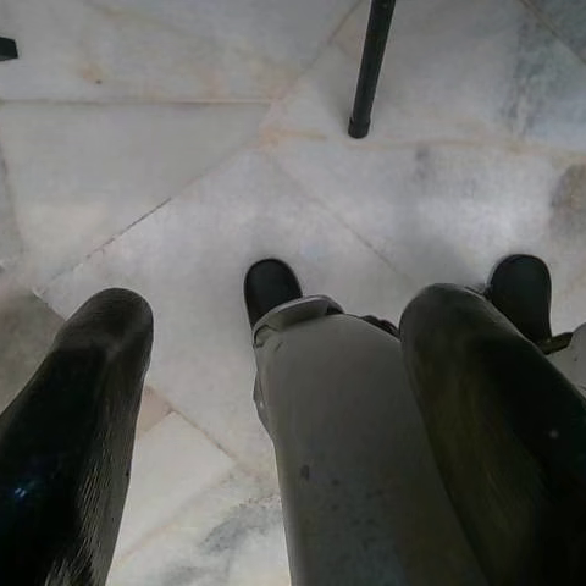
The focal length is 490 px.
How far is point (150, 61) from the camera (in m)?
0.56
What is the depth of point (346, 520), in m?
0.10
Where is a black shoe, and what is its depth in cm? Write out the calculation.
Pixel: (270, 280)
Endpoints: (245, 300), (292, 271)
Size in the image = sqrt((292 - 245)^2 + (300 - 271)^2) = 55 px
Actual size ≈ 6.5 cm
Distance = focal length * actual size / size in the image = 490 * 6.5 / 55 = 57.9 cm
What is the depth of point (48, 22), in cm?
55.2
